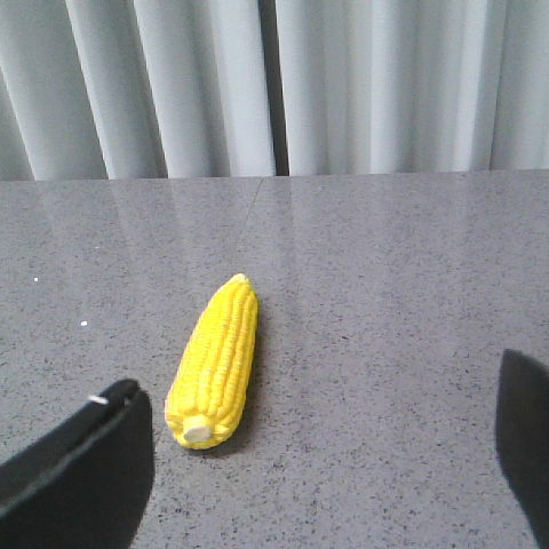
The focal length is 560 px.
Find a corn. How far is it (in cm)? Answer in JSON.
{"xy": [204, 403], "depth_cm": 34.9}
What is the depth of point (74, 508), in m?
0.083
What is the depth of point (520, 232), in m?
0.605
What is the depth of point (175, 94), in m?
0.751
